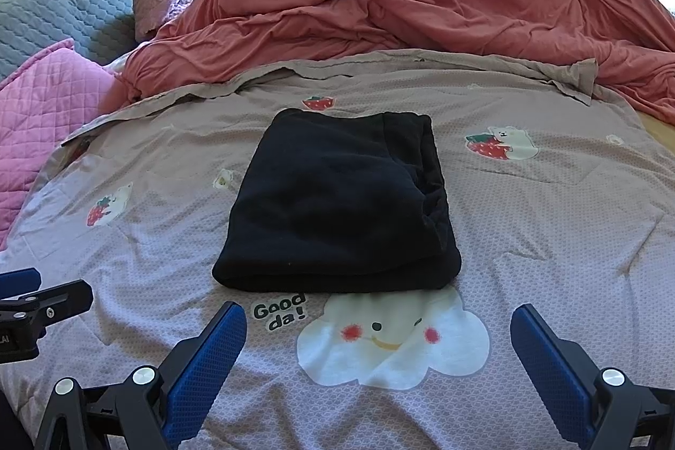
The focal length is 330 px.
At which pixel can you see the printed quilt, and how far away, in centimeters?
(568, 238), 27.8 centimeters

Find the folded garment and give the pixel.
(339, 200)

